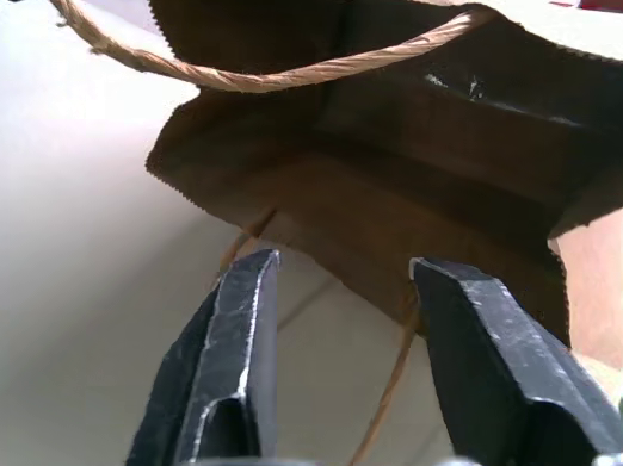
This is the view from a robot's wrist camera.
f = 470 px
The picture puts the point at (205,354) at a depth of 65 millimetres.
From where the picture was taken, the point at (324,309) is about 221 millimetres away.
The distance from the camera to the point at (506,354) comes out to 64 millimetres.
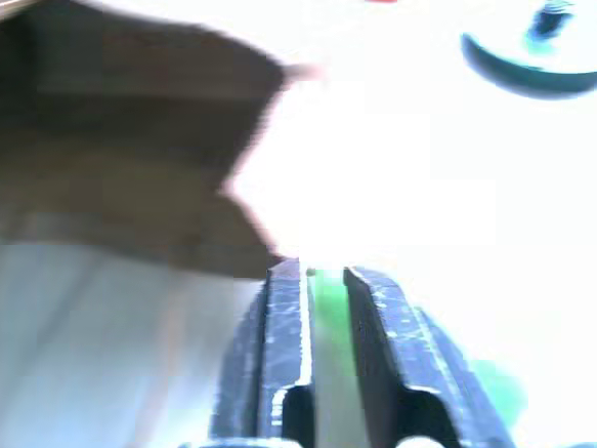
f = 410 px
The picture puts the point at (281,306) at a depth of 74 millimetres.
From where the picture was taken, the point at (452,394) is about 60 millimetres away.
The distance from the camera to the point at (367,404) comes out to 73 millimetres.
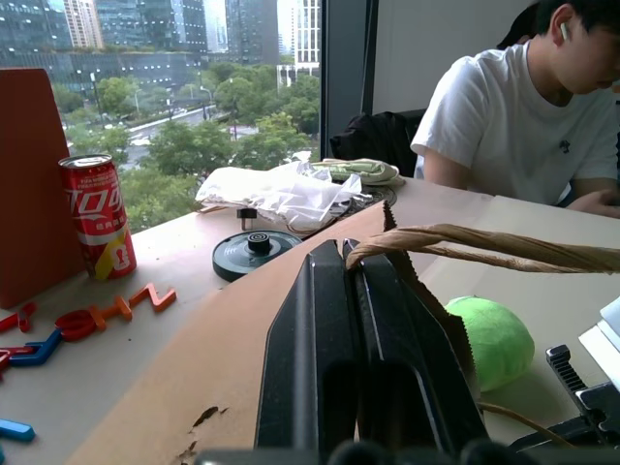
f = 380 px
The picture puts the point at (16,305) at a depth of 401 millimetres.
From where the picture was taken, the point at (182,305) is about 415 millimetres away.
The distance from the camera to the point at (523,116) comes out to 841 millimetres.
